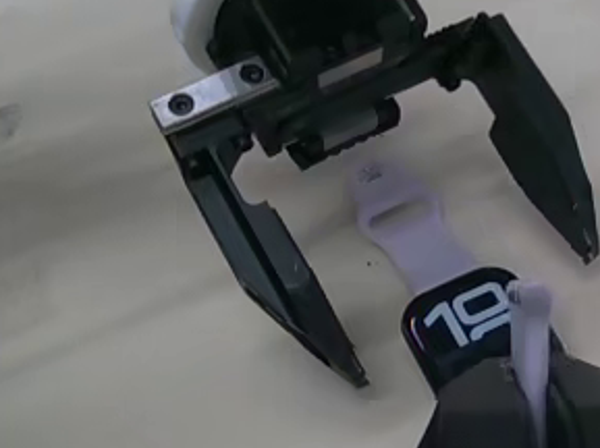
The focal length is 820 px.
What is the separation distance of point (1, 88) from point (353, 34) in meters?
0.303

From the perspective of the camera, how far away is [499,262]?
234 millimetres

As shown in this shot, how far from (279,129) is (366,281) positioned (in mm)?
52

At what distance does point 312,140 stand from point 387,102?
27mm

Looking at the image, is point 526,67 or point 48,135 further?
point 48,135

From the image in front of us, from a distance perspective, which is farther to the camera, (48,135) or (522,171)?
(48,135)

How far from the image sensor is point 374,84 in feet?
0.776

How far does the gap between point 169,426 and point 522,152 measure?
12.7 cm

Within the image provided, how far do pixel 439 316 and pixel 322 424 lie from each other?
0.041 metres

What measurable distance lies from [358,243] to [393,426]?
76 millimetres

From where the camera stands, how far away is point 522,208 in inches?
9.83

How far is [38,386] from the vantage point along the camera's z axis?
0.260 meters

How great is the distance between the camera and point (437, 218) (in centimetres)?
25.8

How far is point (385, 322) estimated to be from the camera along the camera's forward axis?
9.06 inches

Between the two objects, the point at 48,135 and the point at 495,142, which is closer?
the point at 495,142

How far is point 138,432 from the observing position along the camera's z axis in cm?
22.9

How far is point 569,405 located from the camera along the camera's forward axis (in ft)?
0.241

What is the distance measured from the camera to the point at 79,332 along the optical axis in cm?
27.4

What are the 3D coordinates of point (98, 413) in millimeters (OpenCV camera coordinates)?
(-57, 55, 241)

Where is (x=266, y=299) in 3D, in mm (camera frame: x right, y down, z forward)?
(-8, 19, 208)

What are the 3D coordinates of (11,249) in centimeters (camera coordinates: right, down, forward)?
(-10.8, 1.1, 33.0)
